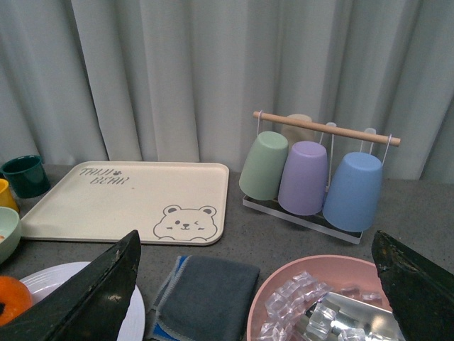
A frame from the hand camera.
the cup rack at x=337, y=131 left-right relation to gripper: Right
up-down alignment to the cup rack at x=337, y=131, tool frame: Down by 11 centimetres
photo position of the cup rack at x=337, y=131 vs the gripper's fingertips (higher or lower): Higher
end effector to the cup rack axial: 37 centimetres
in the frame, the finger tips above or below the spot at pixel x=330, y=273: Above
